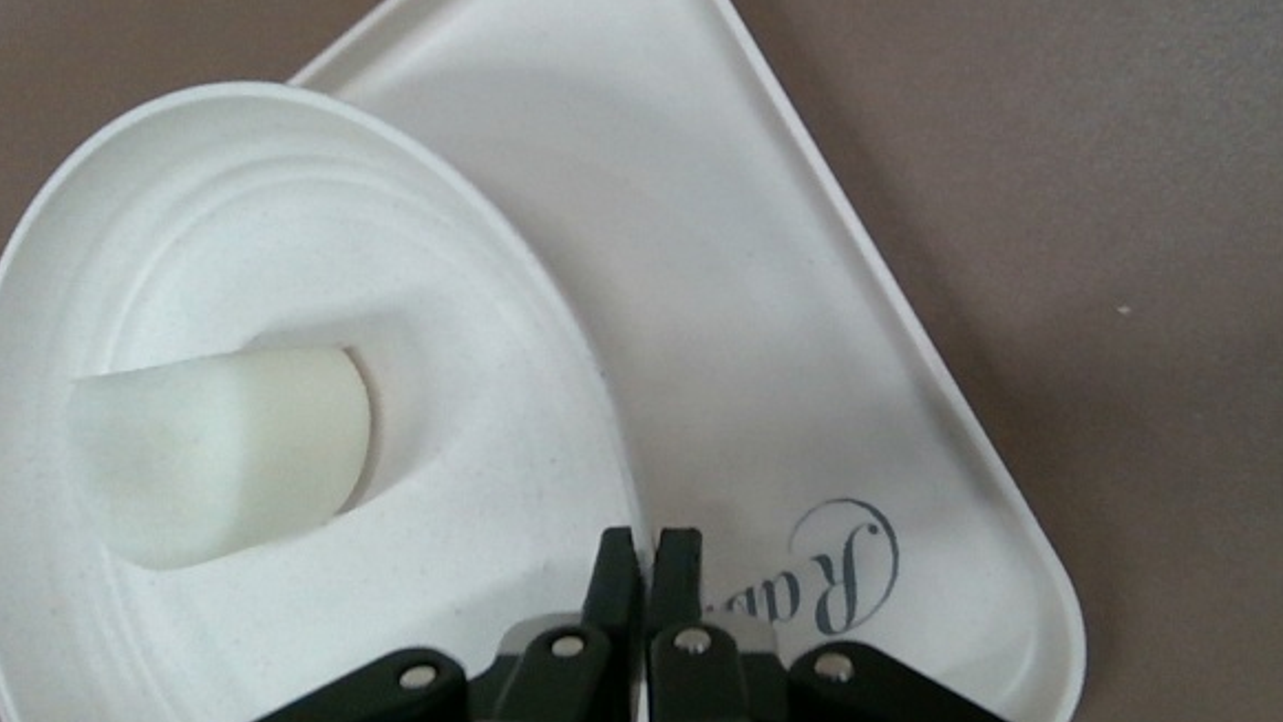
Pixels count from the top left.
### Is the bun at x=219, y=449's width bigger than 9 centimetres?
No.

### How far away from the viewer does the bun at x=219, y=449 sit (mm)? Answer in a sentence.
The bun at x=219, y=449 lies at roughly 163 millimetres from the camera.

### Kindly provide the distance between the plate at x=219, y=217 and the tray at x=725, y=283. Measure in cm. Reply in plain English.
Straight-line distance, the plate at x=219, y=217 to the tray at x=725, y=283: 11.0 centimetres.

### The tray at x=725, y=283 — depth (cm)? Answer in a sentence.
The distance between the lens and the tray at x=725, y=283 is 19.6 centimetres.

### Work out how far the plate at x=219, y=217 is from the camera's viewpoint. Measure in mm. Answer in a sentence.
The estimated depth of the plate at x=219, y=217 from the camera is 180 millimetres.

